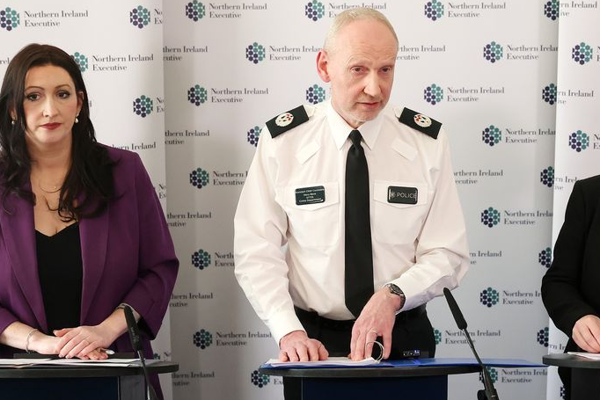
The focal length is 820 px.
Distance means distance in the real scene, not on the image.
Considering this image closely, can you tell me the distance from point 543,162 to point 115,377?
222cm

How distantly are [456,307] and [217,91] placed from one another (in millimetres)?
1855

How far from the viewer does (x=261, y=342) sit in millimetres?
3679

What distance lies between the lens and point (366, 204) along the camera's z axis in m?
2.65

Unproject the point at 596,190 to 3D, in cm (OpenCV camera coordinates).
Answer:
(100, -3, 272)

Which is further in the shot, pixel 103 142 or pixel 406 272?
pixel 103 142

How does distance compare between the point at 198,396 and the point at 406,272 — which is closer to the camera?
the point at 406,272

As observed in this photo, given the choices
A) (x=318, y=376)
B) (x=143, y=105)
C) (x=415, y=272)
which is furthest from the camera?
(x=143, y=105)

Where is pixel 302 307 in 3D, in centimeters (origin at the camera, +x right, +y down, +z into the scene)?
(1, 35, 271)

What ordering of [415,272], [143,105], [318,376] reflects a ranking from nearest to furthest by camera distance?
[318,376]
[415,272]
[143,105]

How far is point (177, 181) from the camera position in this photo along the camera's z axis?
144 inches

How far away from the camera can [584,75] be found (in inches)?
134

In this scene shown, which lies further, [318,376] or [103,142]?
[103,142]

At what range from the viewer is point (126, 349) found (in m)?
2.80

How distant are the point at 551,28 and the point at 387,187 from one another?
1376 millimetres

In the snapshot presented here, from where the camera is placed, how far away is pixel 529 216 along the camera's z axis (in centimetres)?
360

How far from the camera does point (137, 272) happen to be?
9.36 feet

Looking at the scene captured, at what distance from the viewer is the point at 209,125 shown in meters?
3.63

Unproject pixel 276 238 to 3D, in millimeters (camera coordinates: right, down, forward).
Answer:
(-75, 126, 2695)

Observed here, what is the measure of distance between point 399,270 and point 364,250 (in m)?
0.15

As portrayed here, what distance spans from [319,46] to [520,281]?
1.37 m

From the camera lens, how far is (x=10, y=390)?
2.12 meters

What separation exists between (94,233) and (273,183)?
60cm
